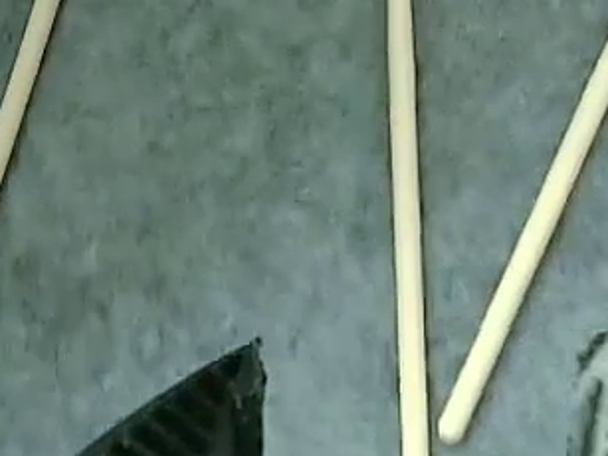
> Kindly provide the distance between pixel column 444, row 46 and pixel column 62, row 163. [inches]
3.5 in
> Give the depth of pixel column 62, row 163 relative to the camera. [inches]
8.0 in
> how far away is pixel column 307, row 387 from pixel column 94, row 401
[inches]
2.0 in
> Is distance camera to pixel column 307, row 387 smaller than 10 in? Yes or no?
Yes
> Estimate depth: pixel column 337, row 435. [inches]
7.4 in
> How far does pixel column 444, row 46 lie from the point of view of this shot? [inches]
7.2 in
